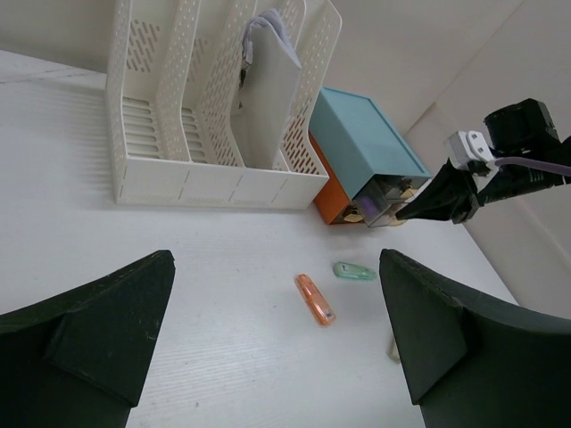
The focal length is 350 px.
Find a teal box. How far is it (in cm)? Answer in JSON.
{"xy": [361, 146], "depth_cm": 59.0}
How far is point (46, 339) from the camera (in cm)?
7.3
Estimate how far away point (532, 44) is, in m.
0.800
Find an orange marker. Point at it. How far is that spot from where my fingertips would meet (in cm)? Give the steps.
Where the fingertips would meet: at (274, 257), depth ≈ 14.9 cm
Orange marker: at (316, 302), depth ≈ 51.7 cm
Forward = object depth - fingertip depth = 51.7 - 14.9 = 36.8 cm
Right of the fingertips ≈ 4.8 cm
Down from the fingertips ≈ 10.7 cm
Straight-line distance = √(forward² + right² + down²) = √(36.8² + 4.8² + 10.7²) = 38.6 cm
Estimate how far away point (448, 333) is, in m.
0.087
